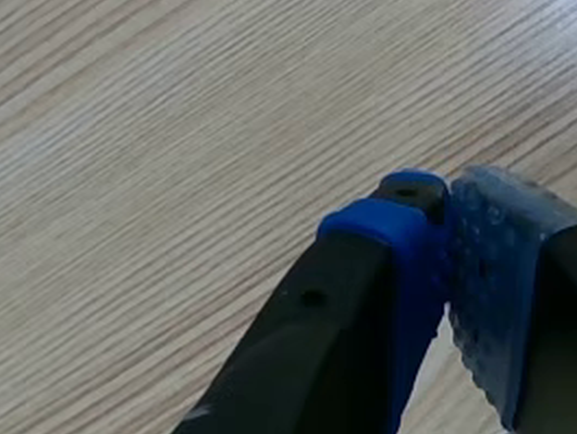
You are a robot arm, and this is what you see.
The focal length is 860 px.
How far does the surface at [353, 81] lie from the point of view of this shot? Tell me briefly.
=> 0.188 m from the camera.
camera to the surface at [214, 142] longer than camera to the surface at [495, 354]?
=> yep
Next, the distance between the surface at [393, 59] and the surface at [443, 88]. Tell me briefly.
=> Best guess: 0.013 m.
